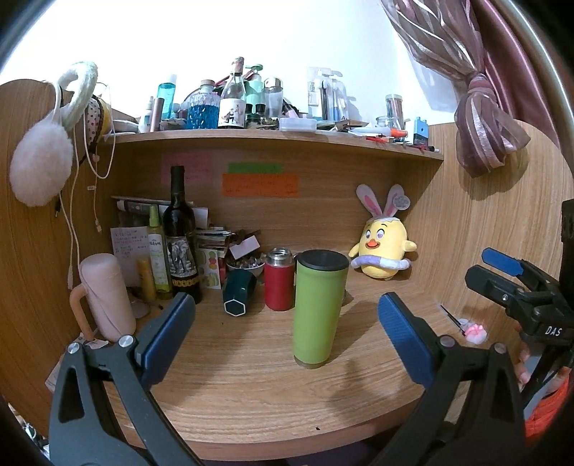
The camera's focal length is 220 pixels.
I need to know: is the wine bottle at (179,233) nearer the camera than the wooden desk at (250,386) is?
No.
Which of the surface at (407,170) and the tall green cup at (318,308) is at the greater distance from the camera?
The surface at (407,170).
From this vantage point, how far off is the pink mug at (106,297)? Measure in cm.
I'd say 25.1 cm.
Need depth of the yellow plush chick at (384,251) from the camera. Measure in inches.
It's about 21.5 in away.
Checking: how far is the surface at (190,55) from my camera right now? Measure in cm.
45.0 cm from the camera.
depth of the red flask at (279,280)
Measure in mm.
Around 427 mm.
